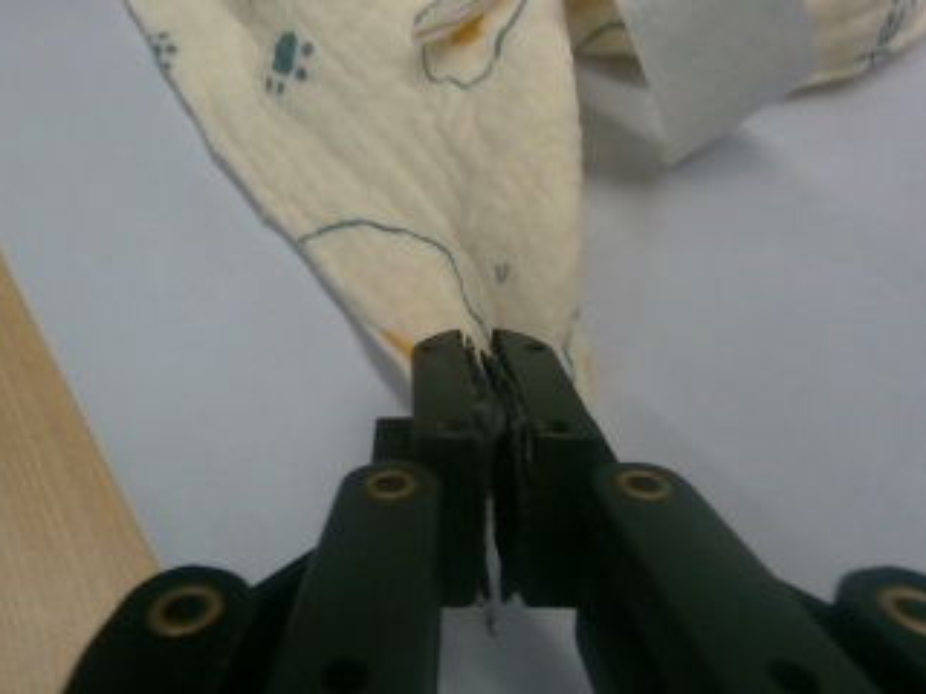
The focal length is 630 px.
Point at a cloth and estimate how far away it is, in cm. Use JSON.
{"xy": [397, 143], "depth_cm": 16.9}
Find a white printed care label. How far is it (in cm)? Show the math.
Position in the image: (713, 85)
Edges: (646, 81), (812, 40)
Apparent size = √((812 − 646)² + (81 − 40)²) = 171 px
Actual size ≈ 4.3 cm
Distance from the camera = focal length × actual size ÷ apparent size = 630 × 4.3 ÷ 171 = 15.8 cm
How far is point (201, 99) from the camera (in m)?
0.188
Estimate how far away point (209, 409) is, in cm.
15.1
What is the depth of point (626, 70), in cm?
18.9
